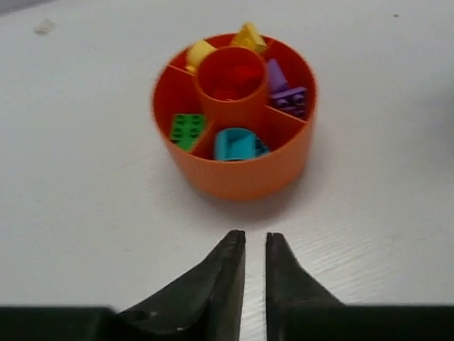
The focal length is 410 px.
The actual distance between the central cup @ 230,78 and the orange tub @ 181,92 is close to 69 mm.
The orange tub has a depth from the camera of 412 mm.
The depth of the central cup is 368 mm.
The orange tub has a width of 148 mm.
